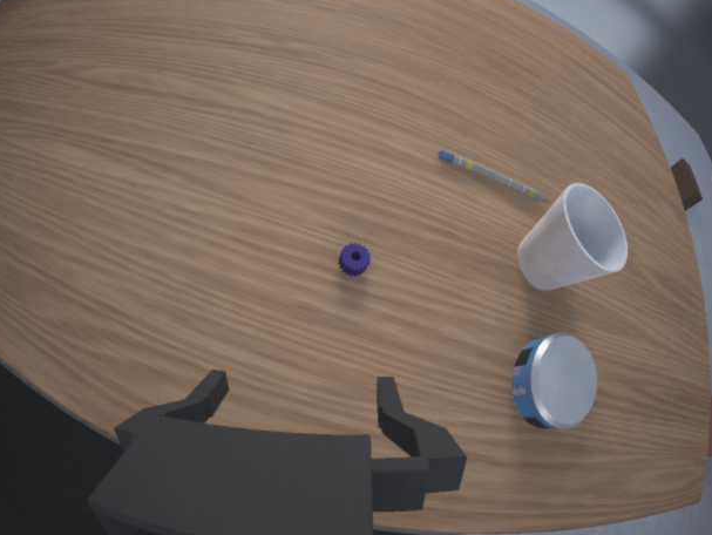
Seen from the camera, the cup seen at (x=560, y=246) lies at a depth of 25 centimeters.
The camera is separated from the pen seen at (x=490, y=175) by 34 centimeters.
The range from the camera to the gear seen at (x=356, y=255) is 27 centimeters.
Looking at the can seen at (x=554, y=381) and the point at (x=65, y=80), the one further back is the point at (x=65, y=80).
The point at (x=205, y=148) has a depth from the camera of 29 centimeters.
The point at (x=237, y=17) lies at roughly 39 centimeters from the camera.
